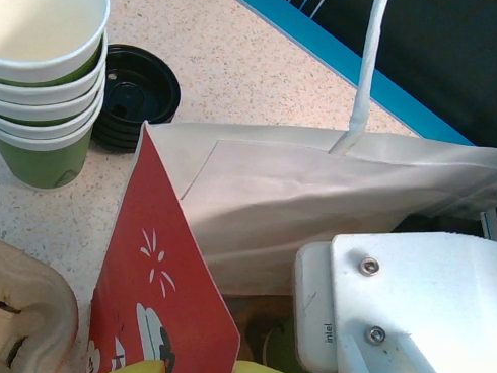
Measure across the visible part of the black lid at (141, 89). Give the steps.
True size ~ 9.3 cm
Endpoints: (130, 150), (148, 51)
Size in pixels = sqrt((148 - 130)**2 + (150 - 51)**2) = 101 px
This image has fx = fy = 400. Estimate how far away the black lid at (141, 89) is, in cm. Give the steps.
Depth = focal length * true size / size in pixels = 400 * 9.3 / 101 = 36.8 cm
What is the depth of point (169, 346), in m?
0.107
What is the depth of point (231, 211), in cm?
14.5
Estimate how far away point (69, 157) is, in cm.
29.3
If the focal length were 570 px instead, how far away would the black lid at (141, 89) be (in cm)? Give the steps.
Depth = focal length * true size / size in pixels = 570 * 9.3 / 101 = 52.5 cm
